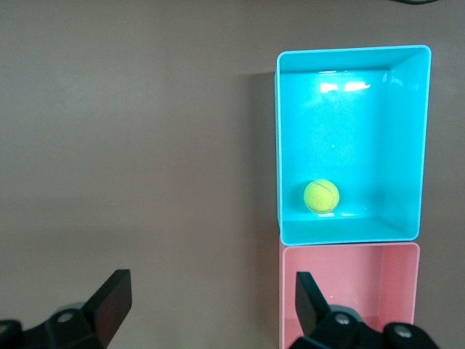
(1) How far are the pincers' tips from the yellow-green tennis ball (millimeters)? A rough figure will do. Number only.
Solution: 393
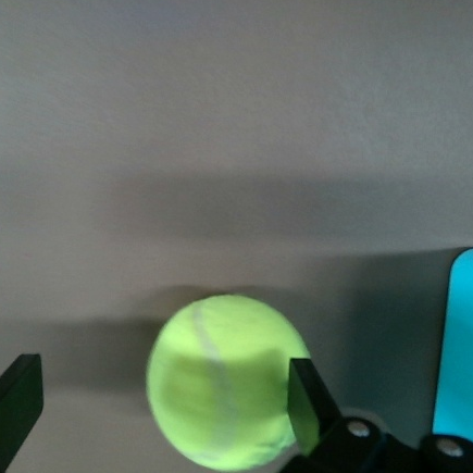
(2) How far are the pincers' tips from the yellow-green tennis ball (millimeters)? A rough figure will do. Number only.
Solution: 20
